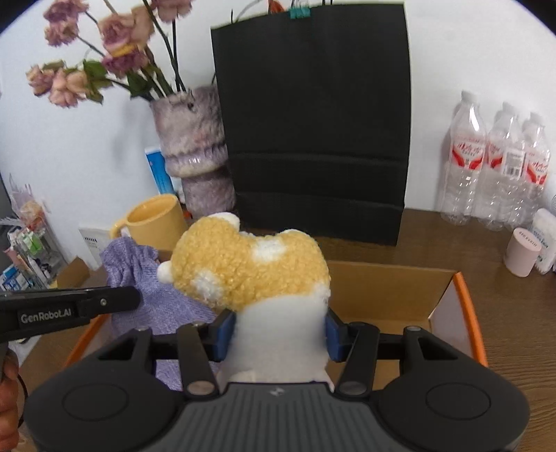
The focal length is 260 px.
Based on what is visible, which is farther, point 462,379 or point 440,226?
point 440,226

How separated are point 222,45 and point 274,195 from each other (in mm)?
235

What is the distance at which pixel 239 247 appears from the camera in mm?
139

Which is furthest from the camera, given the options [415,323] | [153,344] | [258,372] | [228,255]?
[415,323]

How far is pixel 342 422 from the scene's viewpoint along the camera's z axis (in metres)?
0.044

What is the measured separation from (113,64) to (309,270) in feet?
1.190

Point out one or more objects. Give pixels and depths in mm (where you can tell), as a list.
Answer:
- pink cylinder (521, 252)
- box (466, 306): 166 mm

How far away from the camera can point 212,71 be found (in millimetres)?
390

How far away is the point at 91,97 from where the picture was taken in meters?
0.277

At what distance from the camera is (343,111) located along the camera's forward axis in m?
0.265

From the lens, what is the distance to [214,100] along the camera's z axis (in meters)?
0.364

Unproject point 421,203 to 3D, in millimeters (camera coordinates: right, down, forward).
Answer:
(266, -88, 423)

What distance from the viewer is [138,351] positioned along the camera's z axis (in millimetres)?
70

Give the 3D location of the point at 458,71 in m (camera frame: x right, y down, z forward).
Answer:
(0.282, -0.280, 0.253)

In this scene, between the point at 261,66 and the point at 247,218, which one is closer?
the point at 261,66

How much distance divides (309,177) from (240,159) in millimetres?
105

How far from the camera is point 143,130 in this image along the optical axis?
0.526 m

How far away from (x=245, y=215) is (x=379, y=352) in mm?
358
